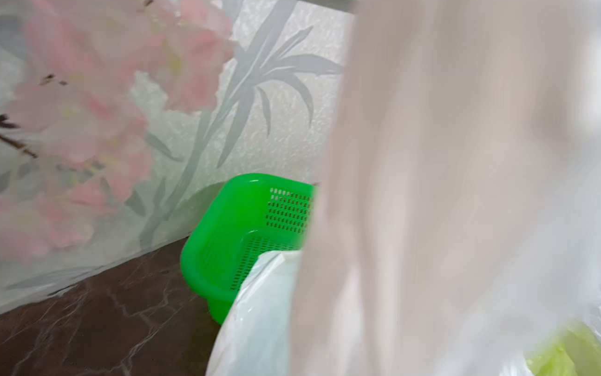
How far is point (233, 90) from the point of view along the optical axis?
0.527 metres

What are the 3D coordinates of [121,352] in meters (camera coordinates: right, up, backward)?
(-0.202, -0.178, -0.361)

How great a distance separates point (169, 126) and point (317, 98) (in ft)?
1.069

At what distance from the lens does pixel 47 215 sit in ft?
0.585

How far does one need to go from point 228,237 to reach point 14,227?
0.326 meters

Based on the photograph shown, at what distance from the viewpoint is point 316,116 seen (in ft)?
2.342

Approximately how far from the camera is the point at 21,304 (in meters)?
0.390

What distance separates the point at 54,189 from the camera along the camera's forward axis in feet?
0.598

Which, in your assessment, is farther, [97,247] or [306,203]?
[306,203]

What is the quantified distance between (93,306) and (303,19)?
0.514 meters

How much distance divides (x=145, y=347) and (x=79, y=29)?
1.110 feet

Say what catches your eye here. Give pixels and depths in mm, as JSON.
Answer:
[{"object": "green basket", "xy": [251, 231], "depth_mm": 559}]

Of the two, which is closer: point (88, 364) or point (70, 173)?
point (70, 173)

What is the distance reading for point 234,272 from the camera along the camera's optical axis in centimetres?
48.4

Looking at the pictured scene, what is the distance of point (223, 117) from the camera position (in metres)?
0.534

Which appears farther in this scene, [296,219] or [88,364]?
[296,219]

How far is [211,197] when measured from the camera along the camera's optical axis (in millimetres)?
583

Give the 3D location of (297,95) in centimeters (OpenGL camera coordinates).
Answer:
(-0.2, 16.8, -63.9)
